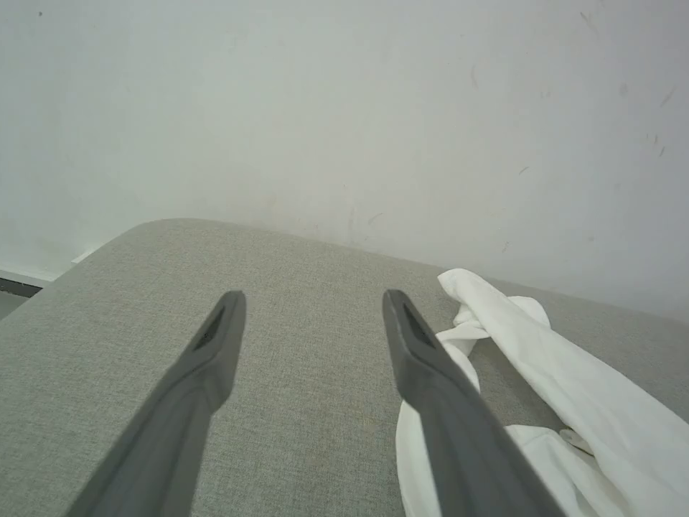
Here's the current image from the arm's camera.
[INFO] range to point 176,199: 636mm
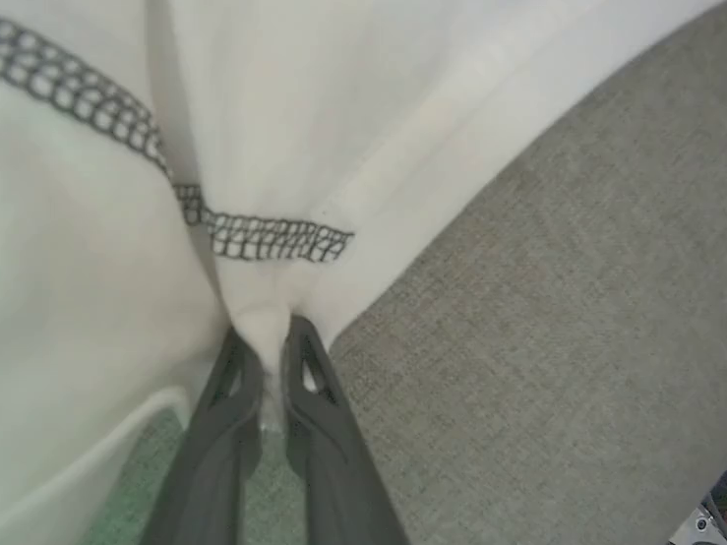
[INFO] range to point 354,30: 89mm
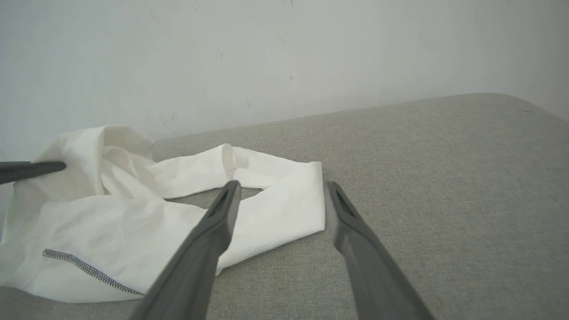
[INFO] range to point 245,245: 210mm
